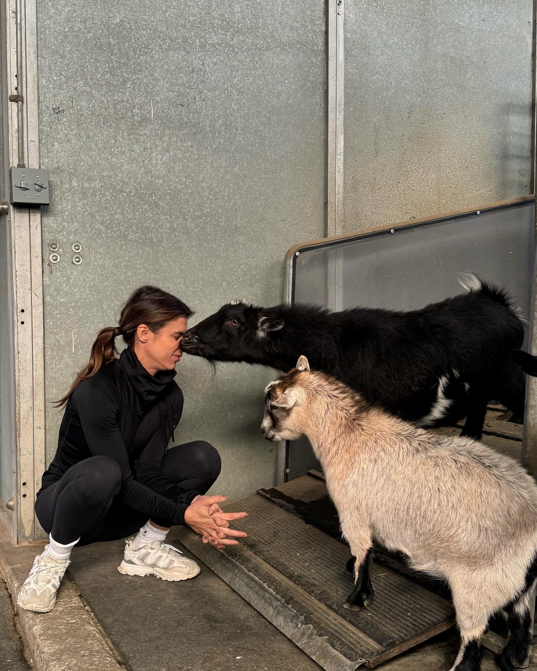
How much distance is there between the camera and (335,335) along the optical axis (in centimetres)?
336

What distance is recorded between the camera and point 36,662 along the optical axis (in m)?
2.36

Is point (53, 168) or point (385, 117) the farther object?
point (385, 117)

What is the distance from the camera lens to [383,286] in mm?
3916

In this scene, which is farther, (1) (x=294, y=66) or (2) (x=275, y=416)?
(1) (x=294, y=66)

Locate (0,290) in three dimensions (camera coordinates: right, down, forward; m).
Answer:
(-1.60, -0.27, 3.57)

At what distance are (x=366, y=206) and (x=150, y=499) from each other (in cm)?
262

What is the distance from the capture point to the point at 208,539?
2.31 metres

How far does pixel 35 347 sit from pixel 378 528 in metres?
2.09

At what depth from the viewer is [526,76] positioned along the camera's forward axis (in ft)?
15.7

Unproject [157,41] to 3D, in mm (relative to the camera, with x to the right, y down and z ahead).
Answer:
(-646, -1711, 3480)

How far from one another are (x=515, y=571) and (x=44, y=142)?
301 centimetres

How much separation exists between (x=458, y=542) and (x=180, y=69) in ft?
9.82

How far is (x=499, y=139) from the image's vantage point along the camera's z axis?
4742 mm

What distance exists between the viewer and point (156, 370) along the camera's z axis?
2848 mm

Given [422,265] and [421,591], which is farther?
[422,265]

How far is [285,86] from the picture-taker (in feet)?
12.8

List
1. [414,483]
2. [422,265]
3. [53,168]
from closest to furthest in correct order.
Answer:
1. [414,483]
2. [53,168]
3. [422,265]

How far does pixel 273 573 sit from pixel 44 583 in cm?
101

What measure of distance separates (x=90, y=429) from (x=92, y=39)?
2.18 meters

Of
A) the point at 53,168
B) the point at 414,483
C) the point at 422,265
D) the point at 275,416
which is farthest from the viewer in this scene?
the point at 422,265

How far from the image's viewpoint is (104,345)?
2.76 meters

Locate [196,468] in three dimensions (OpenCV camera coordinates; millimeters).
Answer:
(-355, 656, 2957)
